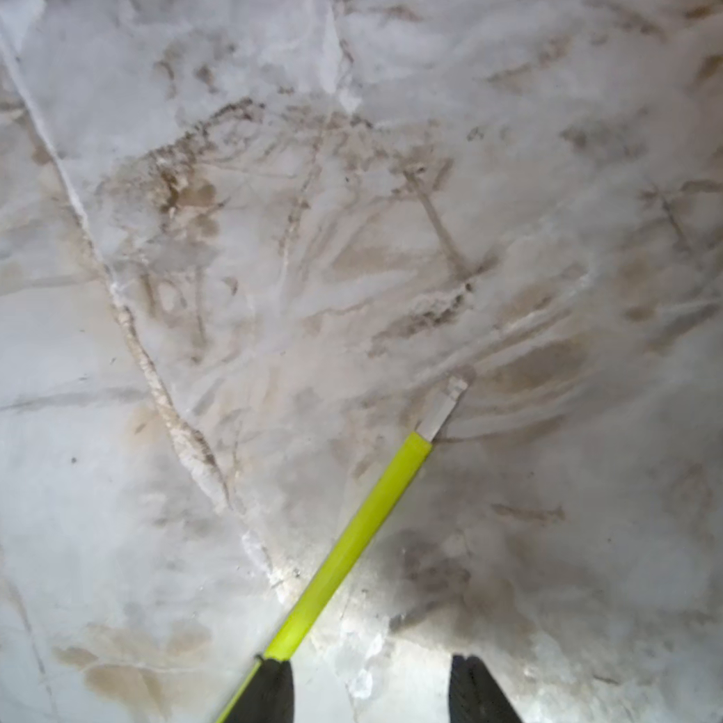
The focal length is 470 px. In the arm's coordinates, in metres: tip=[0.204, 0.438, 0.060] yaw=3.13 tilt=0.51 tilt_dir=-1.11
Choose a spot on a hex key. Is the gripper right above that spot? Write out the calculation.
Hex key: at (351, 536)
Where the gripper would land: (410, 604)
Error right in the picture ≈ -0.017 m
Error up in the picture ≈ 0.018 m
Picture right, in the arm's axes = (cos(yaw), sin(yaw)) = (cos(3.13), sin(3.13)) = (-1.000, 0.012)
Picture up, in the arm's axes = (-sin(yaw), cos(yaw)) = (-0.012, -1.000)
Move = error right * picture right + error up * picture up = -0.017 * (-1.000, 0.012) + 0.018 * (-0.012, -1.000) = (0.017, -0.018) m
Target = tip + move = (0.204, 0.438) + (0.017, -0.018) = (0.221, 0.420) m
Distance to move = sqrt(0.017^2 + (-0.018)^2) = 0.025 m
Lined up (within 0.02 m)? 0.025 >= 0.02, so no
